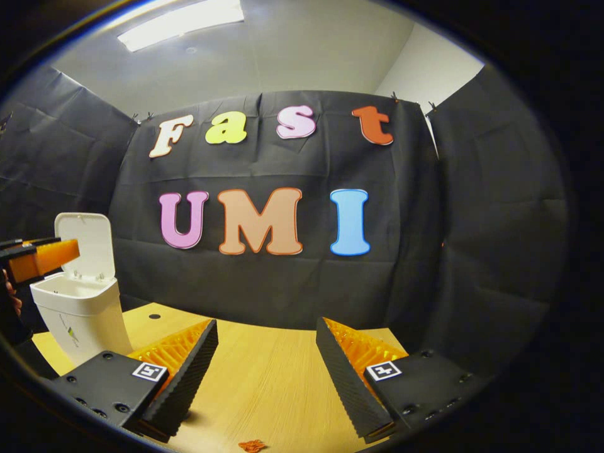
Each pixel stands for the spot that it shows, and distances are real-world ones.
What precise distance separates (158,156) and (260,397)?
4.152 feet

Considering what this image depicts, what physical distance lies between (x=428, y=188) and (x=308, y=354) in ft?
2.89

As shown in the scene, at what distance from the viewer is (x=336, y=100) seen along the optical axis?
922 mm

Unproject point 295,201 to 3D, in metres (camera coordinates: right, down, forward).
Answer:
(-0.023, -0.113, 0.817)

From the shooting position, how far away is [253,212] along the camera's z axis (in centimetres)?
81.8

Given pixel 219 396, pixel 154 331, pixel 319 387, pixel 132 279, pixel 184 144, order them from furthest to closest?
pixel 184 144 → pixel 132 279 → pixel 154 331 → pixel 319 387 → pixel 219 396

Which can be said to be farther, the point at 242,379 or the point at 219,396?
the point at 242,379

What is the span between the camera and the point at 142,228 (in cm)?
79.2

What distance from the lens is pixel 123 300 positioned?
0.73m

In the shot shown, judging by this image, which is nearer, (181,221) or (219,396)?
(219,396)

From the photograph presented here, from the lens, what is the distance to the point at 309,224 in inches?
31.43

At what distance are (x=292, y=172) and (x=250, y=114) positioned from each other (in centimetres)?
46.2

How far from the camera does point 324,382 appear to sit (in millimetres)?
374

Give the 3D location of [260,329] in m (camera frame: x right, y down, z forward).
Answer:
(-0.142, 0.439, 0.679)

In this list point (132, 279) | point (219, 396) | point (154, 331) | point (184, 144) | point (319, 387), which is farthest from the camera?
point (184, 144)

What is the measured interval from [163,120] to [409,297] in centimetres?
172.3

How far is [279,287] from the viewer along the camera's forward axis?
76.5 cm

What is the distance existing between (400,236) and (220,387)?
2.707 ft

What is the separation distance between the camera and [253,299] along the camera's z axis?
76.3 cm

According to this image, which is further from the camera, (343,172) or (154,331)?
(343,172)

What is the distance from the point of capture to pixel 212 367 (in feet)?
1.28

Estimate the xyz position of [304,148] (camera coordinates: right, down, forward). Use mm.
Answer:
(24, -390, 865)

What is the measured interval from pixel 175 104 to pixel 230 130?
3.779ft
